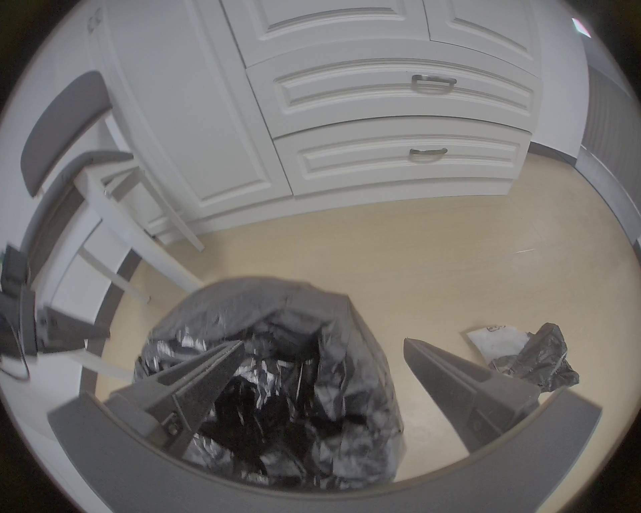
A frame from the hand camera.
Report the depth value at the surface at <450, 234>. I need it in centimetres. 40.1 cm
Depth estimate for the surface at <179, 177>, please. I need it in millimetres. 441 mm
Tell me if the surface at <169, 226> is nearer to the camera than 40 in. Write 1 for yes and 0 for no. 1
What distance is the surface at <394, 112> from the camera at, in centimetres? 30.7 cm
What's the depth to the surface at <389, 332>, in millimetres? 307 mm
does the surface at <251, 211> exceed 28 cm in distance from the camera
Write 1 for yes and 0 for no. 1
